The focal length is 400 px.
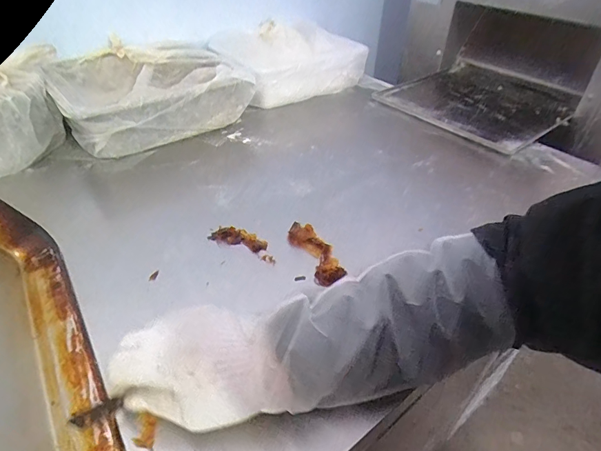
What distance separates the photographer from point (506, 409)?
115.0 centimetres

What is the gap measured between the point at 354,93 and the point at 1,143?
688mm

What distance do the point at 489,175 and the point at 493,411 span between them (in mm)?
814

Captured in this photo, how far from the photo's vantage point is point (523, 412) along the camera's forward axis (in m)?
1.14

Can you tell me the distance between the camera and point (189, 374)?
0.31 meters

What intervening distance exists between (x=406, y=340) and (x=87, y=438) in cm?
27.8

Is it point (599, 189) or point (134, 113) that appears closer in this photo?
point (599, 189)

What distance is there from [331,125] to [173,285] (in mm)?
461

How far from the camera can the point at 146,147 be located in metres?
0.70

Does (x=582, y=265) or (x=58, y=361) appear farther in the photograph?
(x=58, y=361)

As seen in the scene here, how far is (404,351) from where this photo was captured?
0.34 metres

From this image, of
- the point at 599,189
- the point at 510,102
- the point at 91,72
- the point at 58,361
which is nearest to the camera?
the point at 599,189

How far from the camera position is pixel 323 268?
18.88 inches

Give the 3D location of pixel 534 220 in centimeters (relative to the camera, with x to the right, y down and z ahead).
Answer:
(19.6, -0.4, 33.2)

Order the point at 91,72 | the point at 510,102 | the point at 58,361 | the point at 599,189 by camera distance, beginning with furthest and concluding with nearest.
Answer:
the point at 510,102 > the point at 91,72 > the point at 58,361 > the point at 599,189

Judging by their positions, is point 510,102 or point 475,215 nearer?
point 475,215

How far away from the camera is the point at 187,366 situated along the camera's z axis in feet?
1.00

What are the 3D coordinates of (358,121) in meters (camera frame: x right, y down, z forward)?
(0.119, -0.211, 0.806)

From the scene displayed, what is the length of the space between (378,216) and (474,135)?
321mm

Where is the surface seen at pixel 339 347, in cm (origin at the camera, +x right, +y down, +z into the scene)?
(3.1, 9.8, 31.7)

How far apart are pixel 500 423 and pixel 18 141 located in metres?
1.33

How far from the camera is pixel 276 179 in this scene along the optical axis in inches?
25.67

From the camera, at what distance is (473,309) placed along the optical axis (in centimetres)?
34.8
